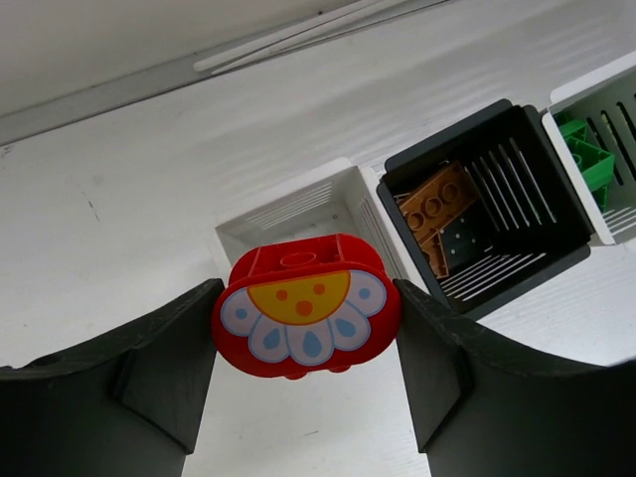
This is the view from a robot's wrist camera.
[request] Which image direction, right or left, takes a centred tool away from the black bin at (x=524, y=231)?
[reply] left
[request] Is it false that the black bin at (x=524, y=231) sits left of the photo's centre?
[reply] yes
